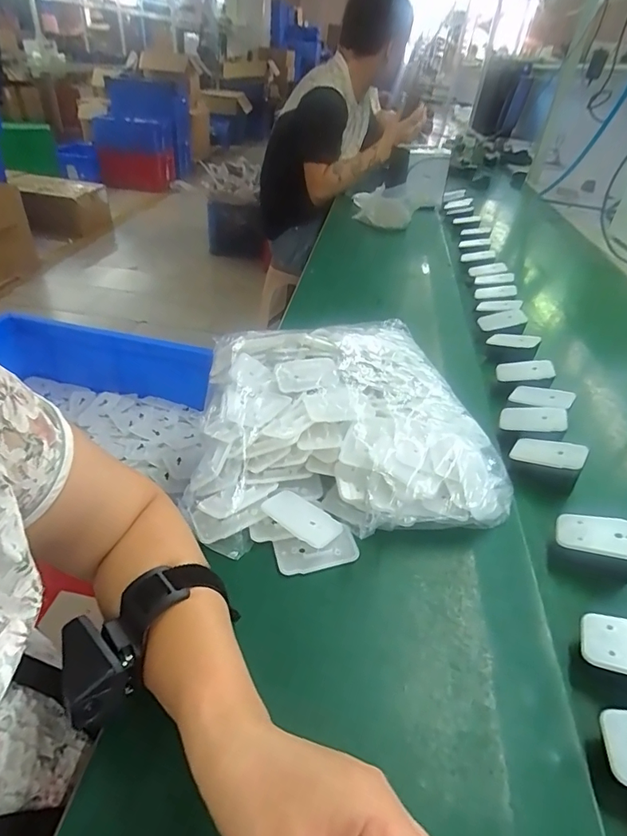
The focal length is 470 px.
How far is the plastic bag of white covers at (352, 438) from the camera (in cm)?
50.2
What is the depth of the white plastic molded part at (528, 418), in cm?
52.2
